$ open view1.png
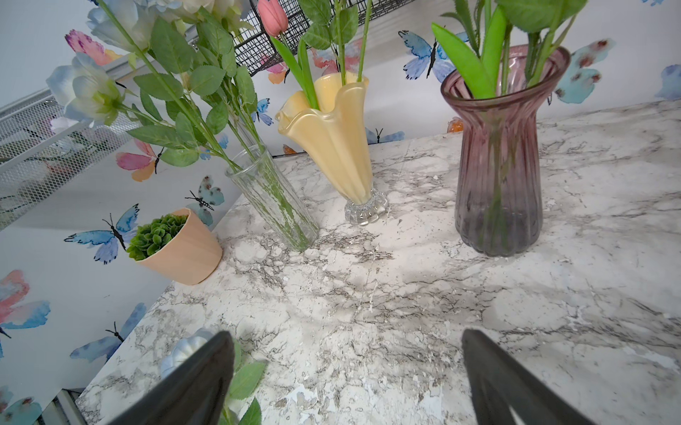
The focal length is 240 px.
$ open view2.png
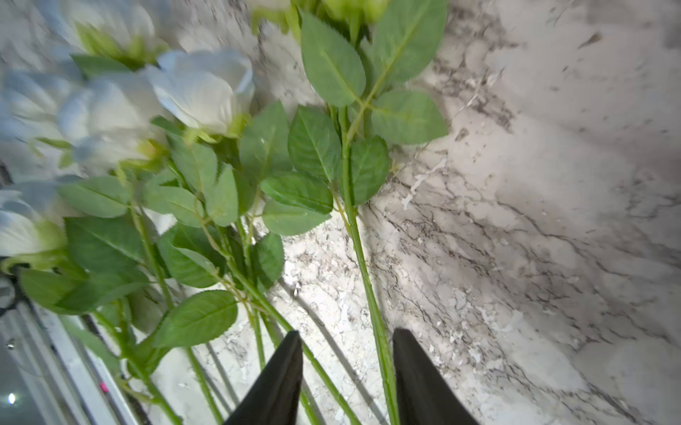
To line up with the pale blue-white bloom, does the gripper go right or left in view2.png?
Left
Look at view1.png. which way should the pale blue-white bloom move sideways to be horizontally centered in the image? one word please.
Right
